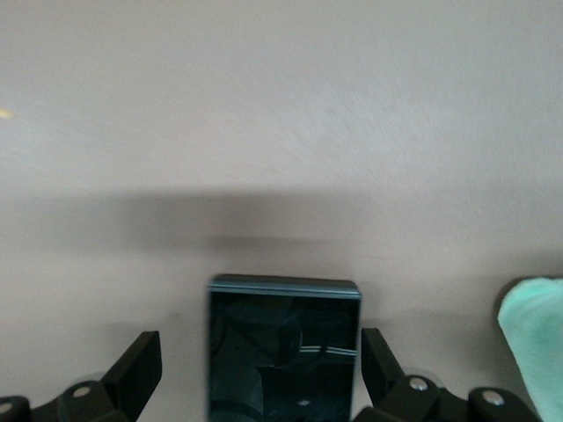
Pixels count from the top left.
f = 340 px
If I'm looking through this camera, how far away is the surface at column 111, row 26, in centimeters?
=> approximately 15.7 cm
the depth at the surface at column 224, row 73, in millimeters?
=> approximately 158 mm
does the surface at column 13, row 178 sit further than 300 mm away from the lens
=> no
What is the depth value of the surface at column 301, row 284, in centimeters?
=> approximately 16.2 cm
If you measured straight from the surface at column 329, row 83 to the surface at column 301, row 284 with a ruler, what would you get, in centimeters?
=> approximately 9.5 cm
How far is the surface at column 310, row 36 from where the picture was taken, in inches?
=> approximately 6.1 in
